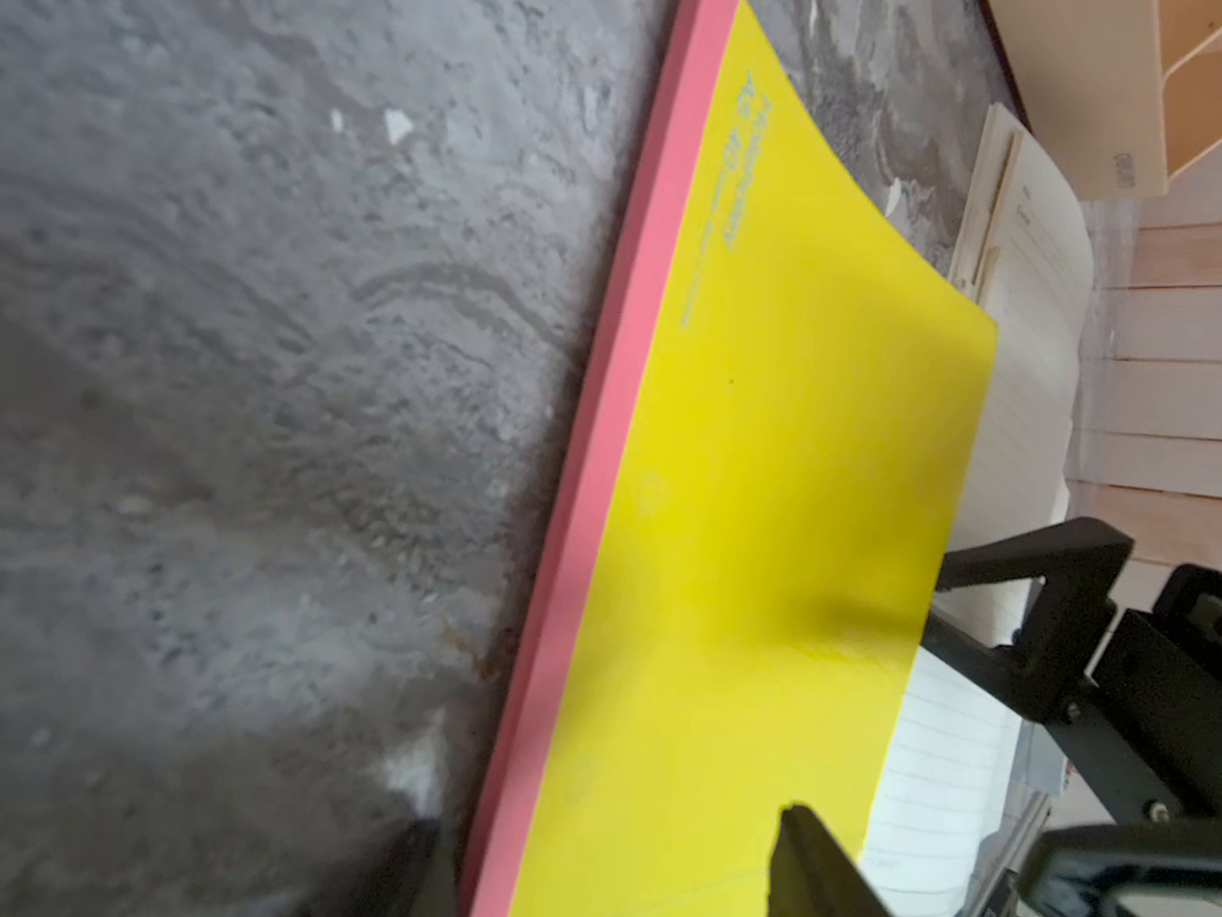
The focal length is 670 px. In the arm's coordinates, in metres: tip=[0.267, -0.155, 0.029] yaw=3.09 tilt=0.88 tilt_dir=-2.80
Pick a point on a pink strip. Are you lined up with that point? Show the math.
Pink strip: at (635, 344)
Going straight down, the gripper lands at: (539, 791)
Error right in the image ≈ 0.020 m
Error up in the image ≈ 0.064 m
Image right, in the arm's axes = (cos(yaw), sin(yaw)) = (cos(3.09), sin(3.09)) = (-0.999, 0.052)
Image up, in the arm's axes = (-sin(yaw), cos(yaw)) = (-0.052, -0.999)
Move = error right · image right + error up · image up = 0.020 · (-0.999, 0.052) + 0.064 · (-0.052, -0.999) = (-0.023, -0.063) m
Target = tip + move = (0.267, -0.155) + (-0.023, -0.063) = (0.244, -0.218) m
Length of the move = √((-0.023)² + (-0.063)²) = 0.067 m
Lined up (within 0.02 m)? 0.067 ≥ 0.02, so no
